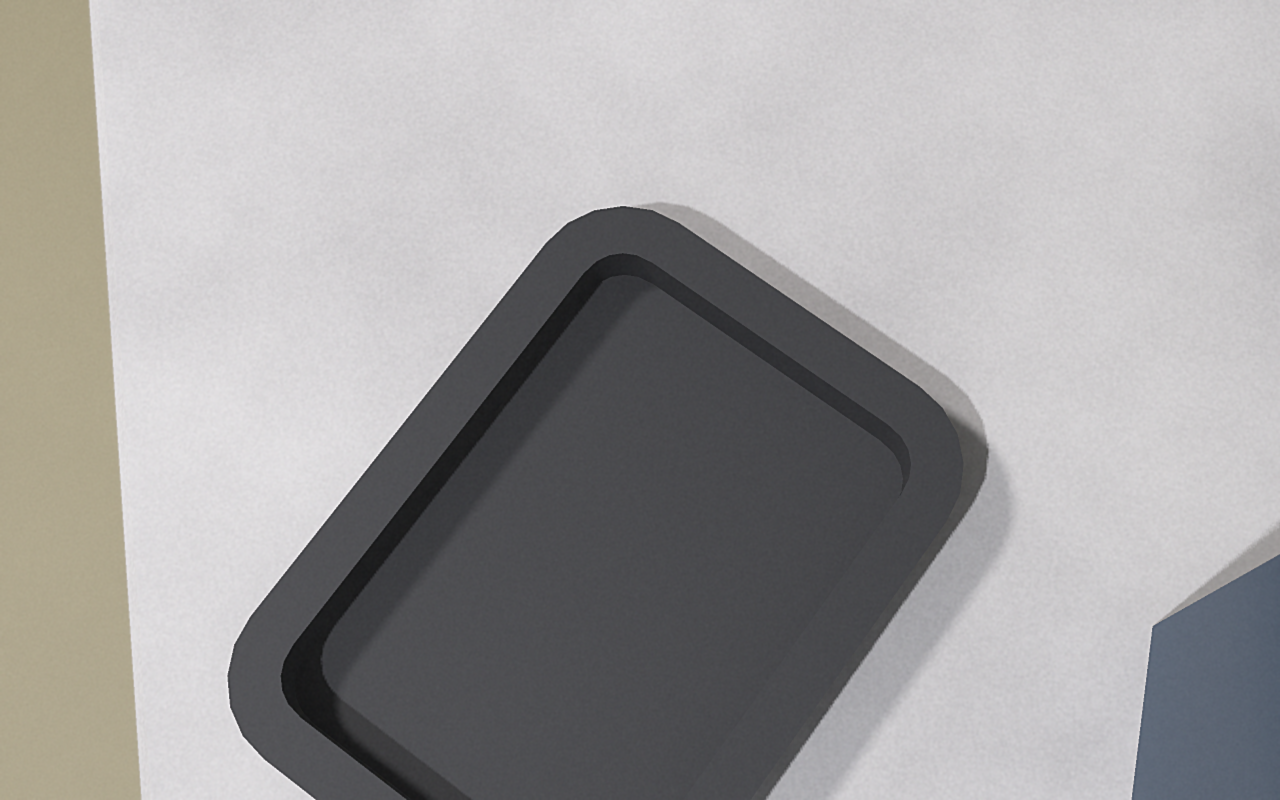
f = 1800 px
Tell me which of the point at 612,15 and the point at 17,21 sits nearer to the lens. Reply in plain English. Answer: Comparing how far the point at 612,15 and the point at 17,21 are from the camera, the nearer is the point at 612,15.
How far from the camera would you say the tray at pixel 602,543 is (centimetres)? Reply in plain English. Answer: From where the picture was taken, the tray at pixel 602,543 is about 26.6cm away.
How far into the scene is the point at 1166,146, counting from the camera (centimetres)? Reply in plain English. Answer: The camera is separated from the point at 1166,146 by 28.4cm.
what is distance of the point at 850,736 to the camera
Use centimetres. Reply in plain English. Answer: The depth of the point at 850,736 is 26.1cm.
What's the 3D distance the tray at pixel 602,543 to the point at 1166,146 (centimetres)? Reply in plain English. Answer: Straight-line distance, the tray at pixel 602,543 to the point at 1166,146: 10.9cm.
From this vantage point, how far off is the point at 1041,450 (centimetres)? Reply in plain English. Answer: In camera coordinates, the point at 1041,450 has a depth of 27.2cm.
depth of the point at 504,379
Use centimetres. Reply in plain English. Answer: The estimated depth of the point at 504,379 from the camera is 26.5cm.
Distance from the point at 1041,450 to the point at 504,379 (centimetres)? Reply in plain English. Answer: The Euclidean distance from the point at 504,379 to the point at 1041,450 measures 8.2cm.
